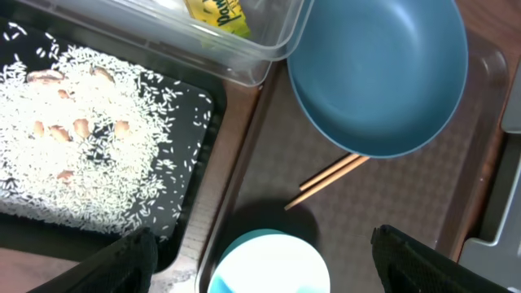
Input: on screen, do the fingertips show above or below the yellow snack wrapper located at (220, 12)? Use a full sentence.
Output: The fingertips appear below the yellow snack wrapper located at (220, 12) in the 2D image.
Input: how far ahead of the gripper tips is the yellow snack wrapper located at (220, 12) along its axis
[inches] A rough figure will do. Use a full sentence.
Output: Looking down the gripper's axis, the fingertips are behind the yellow snack wrapper located at (220, 12) by 8 in.
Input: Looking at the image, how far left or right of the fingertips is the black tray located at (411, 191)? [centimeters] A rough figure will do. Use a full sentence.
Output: For the fingers to line up with the black tray located at (411, 191), the hand should shift 19 cm right.
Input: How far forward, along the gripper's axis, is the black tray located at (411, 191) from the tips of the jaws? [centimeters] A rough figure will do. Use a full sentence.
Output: Looking down the gripper's axis, the fingertips are behind the black tray located at (411, 191) by 20 cm.
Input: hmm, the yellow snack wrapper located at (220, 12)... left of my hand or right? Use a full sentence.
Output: Relative to the gripper, the yellow snack wrapper located at (220, 12) is on the left.
